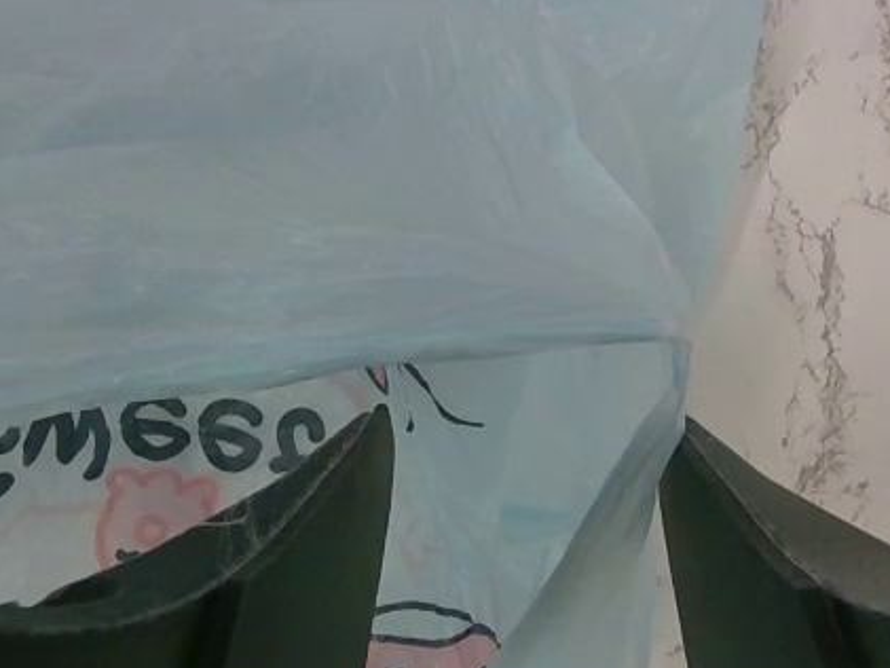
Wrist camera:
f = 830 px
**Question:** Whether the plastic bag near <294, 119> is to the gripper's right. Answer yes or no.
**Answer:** no

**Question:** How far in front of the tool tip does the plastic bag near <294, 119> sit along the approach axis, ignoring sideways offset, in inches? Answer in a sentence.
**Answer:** Along where the gripper points, the separation between its tips and the plastic bag near <294, 119> is 6.0 inches.

